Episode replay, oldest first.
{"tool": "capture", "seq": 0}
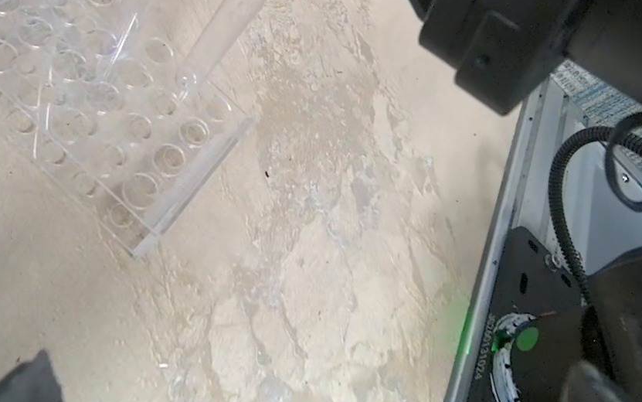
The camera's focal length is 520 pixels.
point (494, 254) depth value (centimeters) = 38.4
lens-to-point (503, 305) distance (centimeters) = 36.0
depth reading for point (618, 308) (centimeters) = 25.2
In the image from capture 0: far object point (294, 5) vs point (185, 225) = point (294, 5)
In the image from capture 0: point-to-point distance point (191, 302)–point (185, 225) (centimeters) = 3.4
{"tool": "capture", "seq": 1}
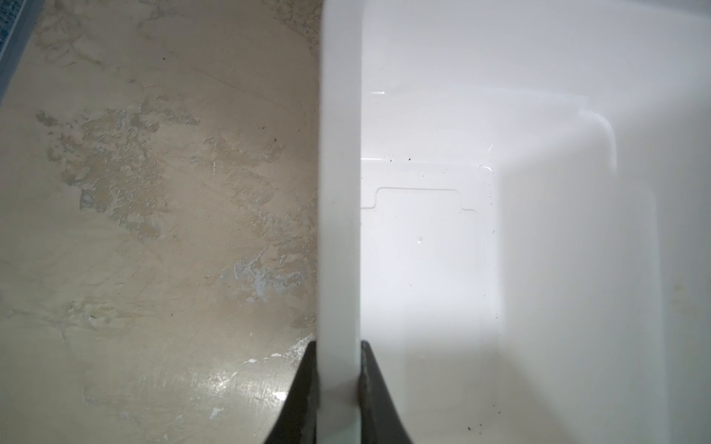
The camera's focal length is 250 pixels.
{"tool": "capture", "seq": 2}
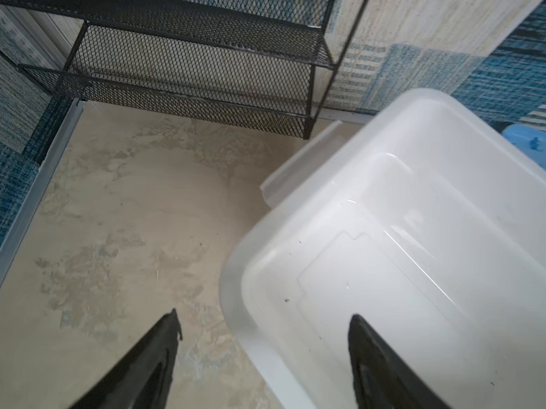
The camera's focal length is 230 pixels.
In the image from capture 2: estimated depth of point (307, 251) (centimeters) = 31.4
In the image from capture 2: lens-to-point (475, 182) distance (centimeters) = 20.6
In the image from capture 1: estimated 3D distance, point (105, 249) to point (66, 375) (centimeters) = 10.5
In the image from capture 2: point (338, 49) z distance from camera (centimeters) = 32.6
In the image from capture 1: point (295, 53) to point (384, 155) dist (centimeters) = 13.7
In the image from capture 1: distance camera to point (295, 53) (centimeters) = 26.0
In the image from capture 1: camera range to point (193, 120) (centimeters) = 24.2
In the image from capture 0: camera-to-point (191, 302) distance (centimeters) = 25.0
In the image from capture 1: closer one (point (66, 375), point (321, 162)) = point (321, 162)
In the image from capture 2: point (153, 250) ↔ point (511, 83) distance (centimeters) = 56.2
